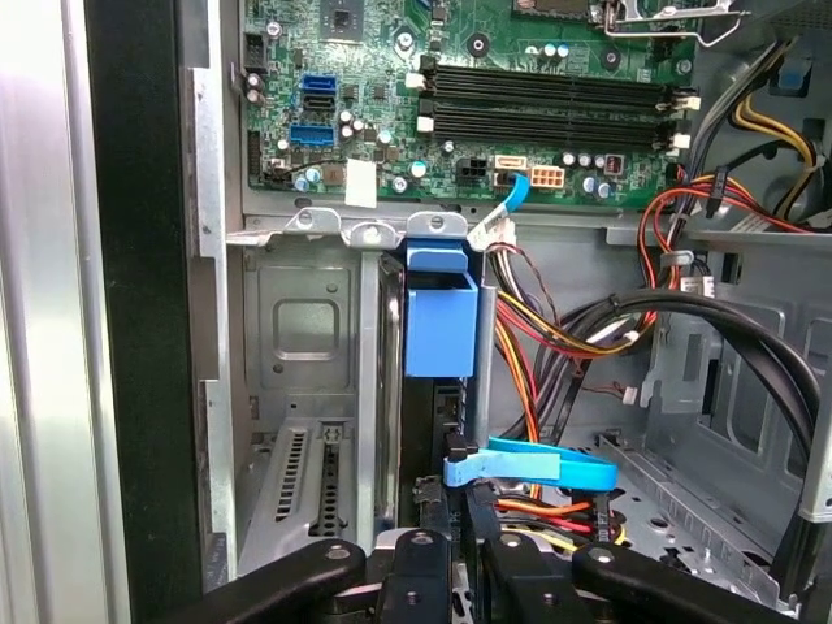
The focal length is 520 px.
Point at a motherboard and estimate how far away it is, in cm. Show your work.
Pixel: (460, 96)
Opposite edges: (248, 99), (691, 105)
Size in pixels = √((691 - 248)² + (105 - 99)²) = 443 px
Physical size ≈ 23.4 cm
Depth = focal length · physical size / size in pixels = 520 · 23.4 / 443 = 27.5 cm
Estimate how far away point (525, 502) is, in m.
0.167
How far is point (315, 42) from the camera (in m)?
0.262
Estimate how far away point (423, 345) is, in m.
0.153
